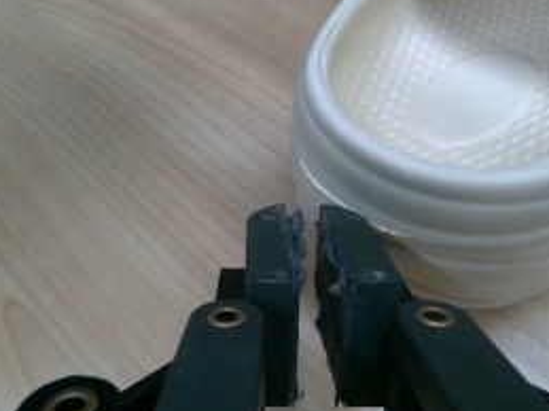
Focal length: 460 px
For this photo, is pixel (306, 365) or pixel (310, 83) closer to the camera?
pixel (310, 83)
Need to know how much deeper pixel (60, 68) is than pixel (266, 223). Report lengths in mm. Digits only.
131
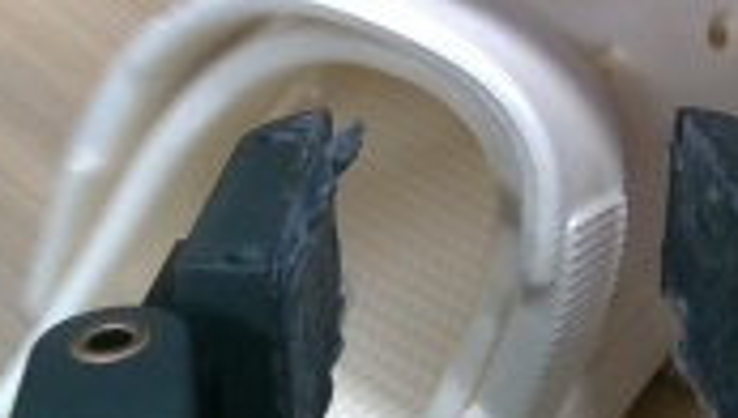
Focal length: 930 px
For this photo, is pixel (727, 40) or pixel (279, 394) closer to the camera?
pixel (279, 394)
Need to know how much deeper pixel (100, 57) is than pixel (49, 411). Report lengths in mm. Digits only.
221
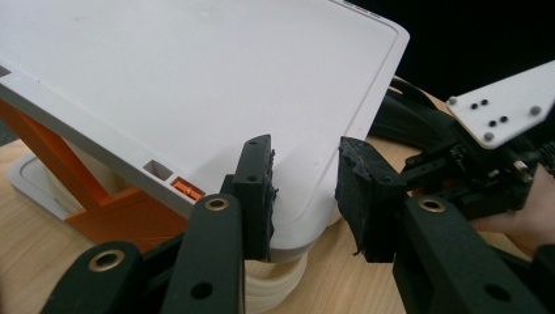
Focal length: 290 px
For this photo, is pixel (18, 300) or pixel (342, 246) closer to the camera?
pixel (18, 300)
